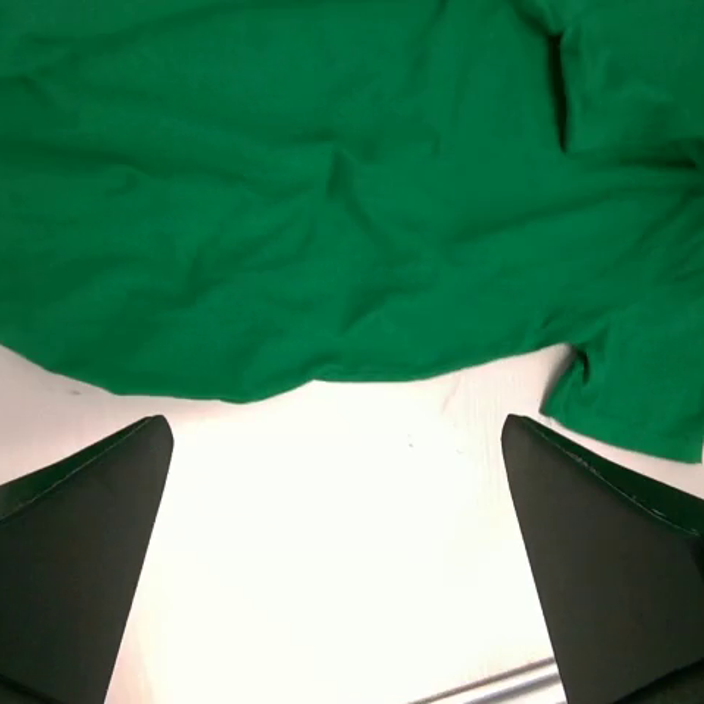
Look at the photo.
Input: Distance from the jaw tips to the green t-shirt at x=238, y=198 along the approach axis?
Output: 200 mm more.
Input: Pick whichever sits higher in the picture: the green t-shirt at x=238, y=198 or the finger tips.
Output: The green t-shirt at x=238, y=198 is higher in the picture.
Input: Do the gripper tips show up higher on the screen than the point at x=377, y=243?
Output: No.
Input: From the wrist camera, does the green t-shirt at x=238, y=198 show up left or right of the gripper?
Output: Going by the photo, left.
